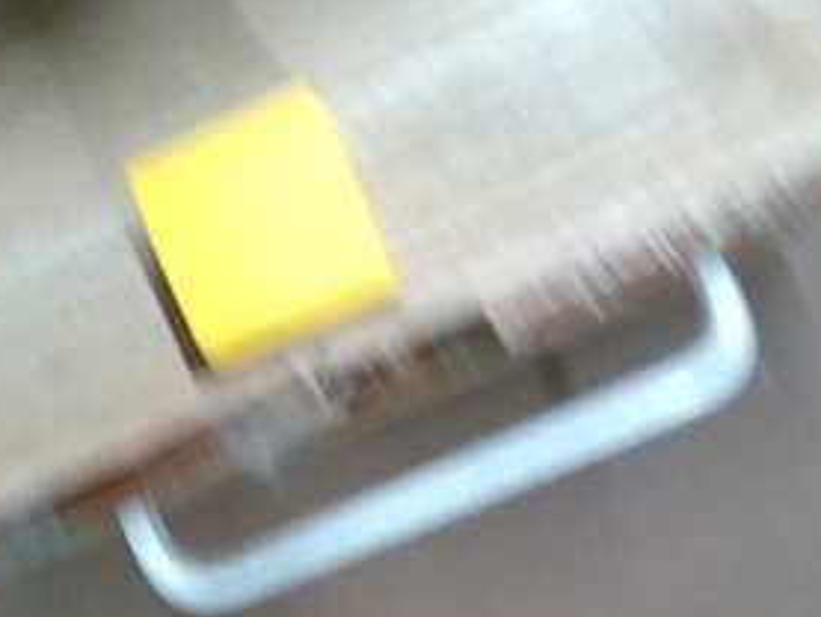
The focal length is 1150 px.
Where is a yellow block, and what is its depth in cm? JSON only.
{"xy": [256, 215], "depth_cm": 26.7}
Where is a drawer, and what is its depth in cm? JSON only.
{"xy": [617, 7], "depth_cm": 30.4}
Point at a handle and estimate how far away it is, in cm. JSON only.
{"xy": [697, 378], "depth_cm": 29.1}
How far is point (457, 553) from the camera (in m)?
0.44
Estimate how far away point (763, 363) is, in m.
0.43
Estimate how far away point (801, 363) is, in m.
0.43
